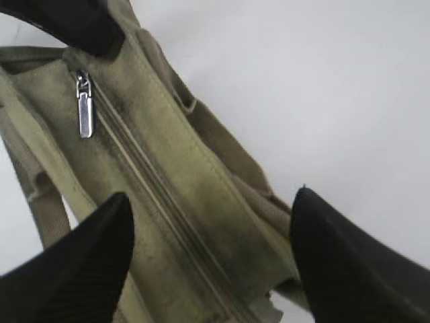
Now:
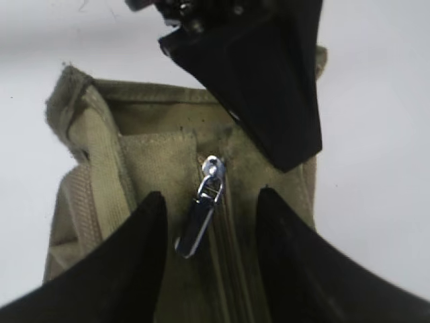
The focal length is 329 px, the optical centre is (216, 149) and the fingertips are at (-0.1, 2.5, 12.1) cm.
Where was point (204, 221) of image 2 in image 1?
[88, 108]
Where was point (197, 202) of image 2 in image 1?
[79, 100]
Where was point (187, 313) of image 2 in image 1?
[102, 169]
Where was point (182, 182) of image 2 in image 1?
[66, 92]
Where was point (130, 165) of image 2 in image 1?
[25, 92]
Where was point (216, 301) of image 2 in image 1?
[118, 154]
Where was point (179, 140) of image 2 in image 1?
[53, 67]
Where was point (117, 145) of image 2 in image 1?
[10, 81]
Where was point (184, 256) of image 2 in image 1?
[87, 136]
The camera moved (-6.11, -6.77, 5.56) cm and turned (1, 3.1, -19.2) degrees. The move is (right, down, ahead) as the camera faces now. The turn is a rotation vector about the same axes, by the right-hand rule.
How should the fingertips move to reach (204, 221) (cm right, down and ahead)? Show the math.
Same point in image 1: (88, 108)
Lens distortion: small
With the camera's turn undone = (88, 108) rotated by (-1, -3.1, 19.2) degrees = (88, 69)
Disparity in y = 69 - 221 = -152 px
Pixels from centre = 69 - 149 = -80 px
Depth = (focal length * move down - pixels from centre * move ahead) / disparity = (329 * (-6.77) - (-80) * 5.56) / (-152) = (-2227.33 - (-444.8)) / (-152) = -1782.53 / (-152) = 11.7 cm
Right of the camera = (x - centre x) * depth / focal length = (204 - 216) * 11.7 / 329 = -0.4 cm
Down from the camera = (y - centre y) * depth / focal length = (221 - 149) * 11.7 / 329 = 2.6 cm
Offset = (right, down, depth) - fingertips = (-0.4, 2.6, 11.7) - (-0.1, 2.5, 12.1) = (-0.3, 0.1, -0.4) cm
Between the fingers? yes
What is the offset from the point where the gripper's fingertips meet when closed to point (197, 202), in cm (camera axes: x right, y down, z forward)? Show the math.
Same point in image 1: (79, 100)
Lens distortion: small
With the camera's turn undone = (79, 100) rotated by (-1, -3.1, 19.2) degrees = (82, 59)
Disparity in y = 59 - 202 = -143 px
Pixels from centre = 59 - 149 = -90 px
Depth = (focal length * move down - pixels from centre * move ahead) / disparity = (329 * (-6.77) - (-90) * 5.56) / (-143) = (-2227.33 - (-500.4)) / (-143) = -1726.93 / (-143) = 12.1 cm
Right of the camera = (x - centre x) * depth / focal length = (197 - 216) * 12.1 / 329 = -0.7 cm
Down from the camera = (y - centre y) * depth / focal length = (202 - 149) * 12.1 / 329 = 1.9 cm
Offset = (right, down, depth) - fingertips = (-0.7, 1.9, 12.1) - (-0.1, 2.5, 12.1) = (-0.6, -0.6, 0.0) cm
Between the fingers? yes
